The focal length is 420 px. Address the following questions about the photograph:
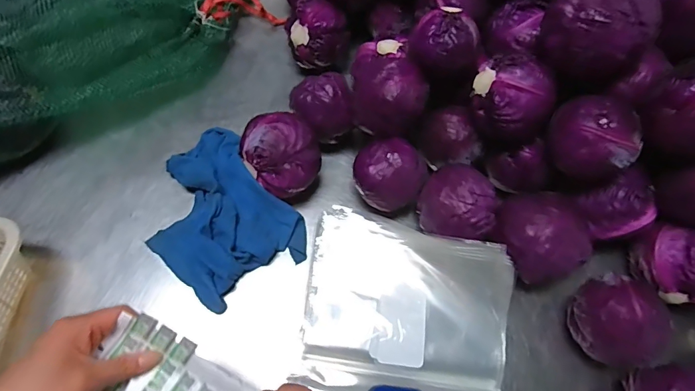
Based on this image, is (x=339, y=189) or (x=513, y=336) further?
(x=339, y=189)

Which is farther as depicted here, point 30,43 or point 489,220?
point 30,43

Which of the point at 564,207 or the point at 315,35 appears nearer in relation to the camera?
the point at 564,207

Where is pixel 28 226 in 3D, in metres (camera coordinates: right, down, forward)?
(-0.483, 0.047, 0.638)

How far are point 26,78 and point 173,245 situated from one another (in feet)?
1.19

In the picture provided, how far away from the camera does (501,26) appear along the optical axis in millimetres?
620

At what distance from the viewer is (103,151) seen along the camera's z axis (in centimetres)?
69.9

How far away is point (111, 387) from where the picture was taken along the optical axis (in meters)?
0.36

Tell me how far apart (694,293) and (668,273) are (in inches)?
1.55

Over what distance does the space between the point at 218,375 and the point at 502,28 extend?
1.918 ft

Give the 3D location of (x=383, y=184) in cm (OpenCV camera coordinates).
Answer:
(4.9, -1.5, 58.3)

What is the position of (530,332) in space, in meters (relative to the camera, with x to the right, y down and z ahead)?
(0.263, 0.196, 0.604)

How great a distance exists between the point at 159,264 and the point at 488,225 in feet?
1.54

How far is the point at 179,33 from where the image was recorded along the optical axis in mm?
772

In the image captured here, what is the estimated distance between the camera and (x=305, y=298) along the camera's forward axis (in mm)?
586

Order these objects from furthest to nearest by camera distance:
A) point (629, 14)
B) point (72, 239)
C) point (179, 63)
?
point (179, 63), point (72, 239), point (629, 14)

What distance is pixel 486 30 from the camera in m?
0.64

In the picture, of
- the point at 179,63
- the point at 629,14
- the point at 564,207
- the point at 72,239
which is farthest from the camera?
the point at 179,63

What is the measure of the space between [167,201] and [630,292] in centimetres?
65.9

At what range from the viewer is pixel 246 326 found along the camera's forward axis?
1.916 feet

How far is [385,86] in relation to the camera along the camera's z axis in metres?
0.56

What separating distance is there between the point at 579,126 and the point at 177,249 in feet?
1.85

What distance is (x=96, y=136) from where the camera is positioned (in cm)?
70.5
